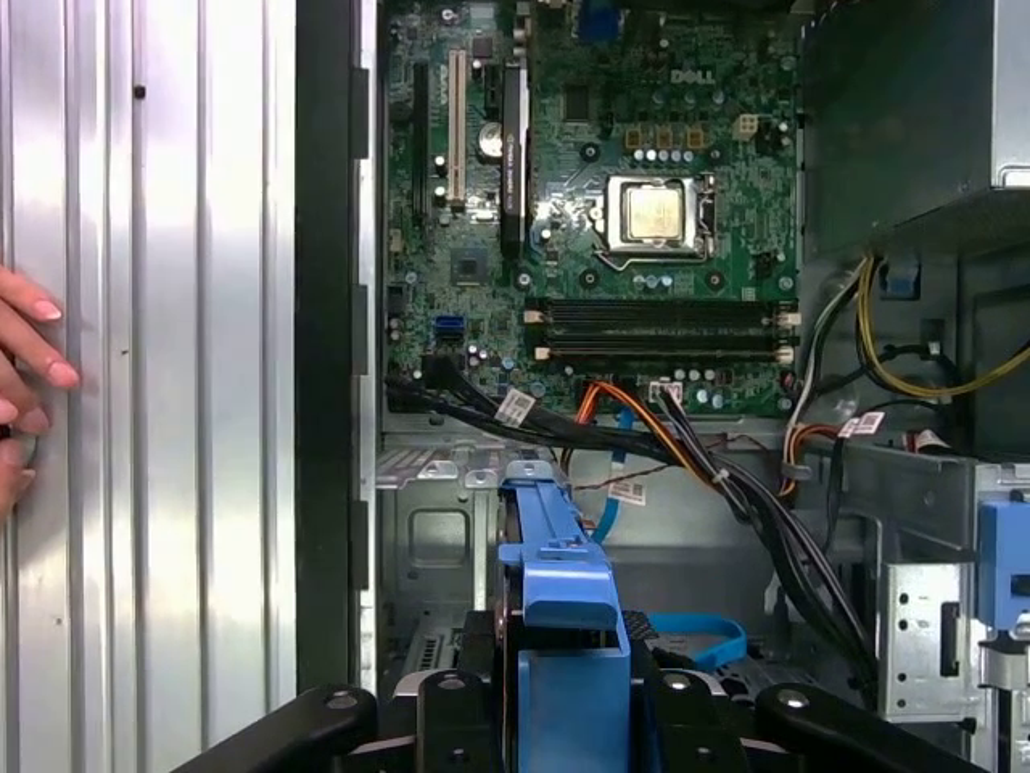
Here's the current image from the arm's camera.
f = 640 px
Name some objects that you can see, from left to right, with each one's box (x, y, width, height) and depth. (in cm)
1. green motherboard: [385, 0, 413, 415], 38.1 cm
2. black cable bundle: [386, 358, 290, 106], 33.3 cm
3. silver CPU processor: [604, 176, 111, 91], 37.9 cm
4. black cable bundle: [661, 395, 216, 309], 30.0 cm
5. yellow cable: [858, 261, 172, 138], 36.2 cm

